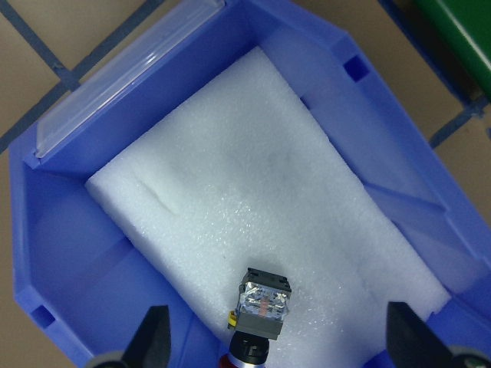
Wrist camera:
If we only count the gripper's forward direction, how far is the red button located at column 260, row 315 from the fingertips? 8.9 centimetres
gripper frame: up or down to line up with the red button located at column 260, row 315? down
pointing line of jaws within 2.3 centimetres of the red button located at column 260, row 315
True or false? false
